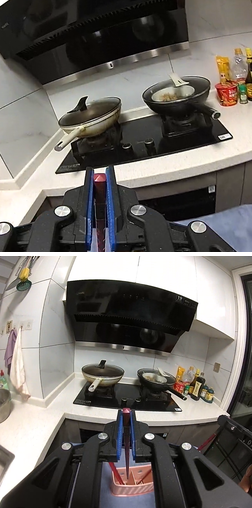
Question: Estimate depth: the point at (x=138, y=70). (in centimeters)
Answer: 108.6 cm

Question: Estimate depth: the point at (x=56, y=23). (in centimeters)
Answer: 69.2 cm

Question: Estimate depth: the point at (x=163, y=73). (in centimeters)
Answer: 107.9 cm

Question: Estimate depth: the point at (x=214, y=141). (in centimeters)
Answer: 68.5 cm

